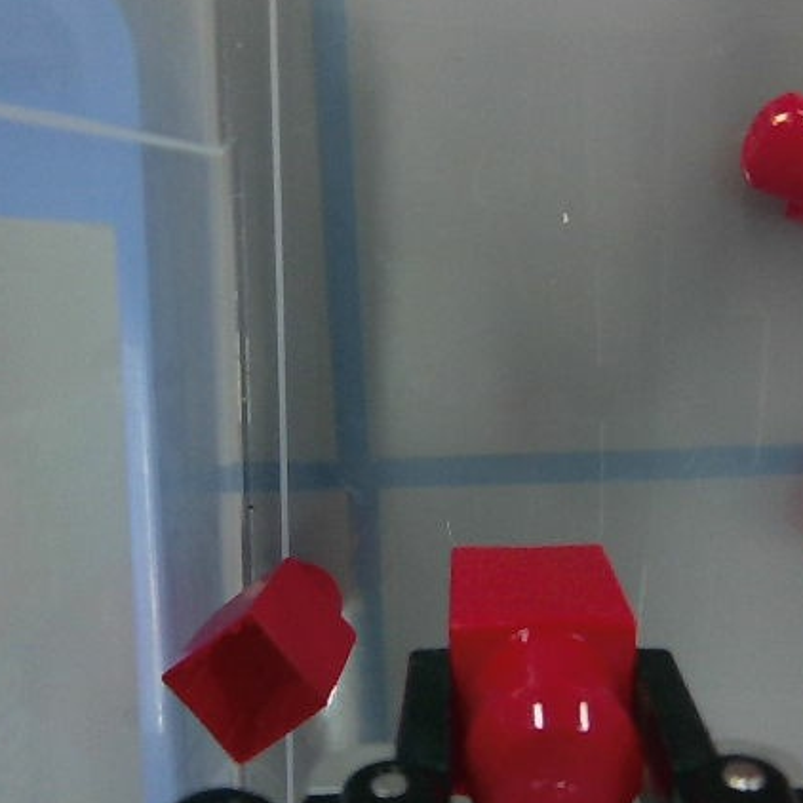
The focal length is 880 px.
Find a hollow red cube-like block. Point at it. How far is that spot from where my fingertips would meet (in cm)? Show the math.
Where the fingertips would meet: pixel (539, 702), depth ≈ 16.0 cm
Hollow red cube-like block: pixel (261, 666), depth ≈ 22.2 cm
Forward = object depth - fingertip depth = 22.2 - 16.0 = 6.2 cm
Right of the fingertips ≈ -6.5 cm
Down from the fingertips ≈ 1.3 cm
Distance = √(forward² + right² + down²) = √(6.2² + (-6.5)² + 1.3²) = 9.1 cm
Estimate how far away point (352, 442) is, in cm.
27.1
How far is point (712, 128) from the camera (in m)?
0.256
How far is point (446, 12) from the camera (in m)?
0.251
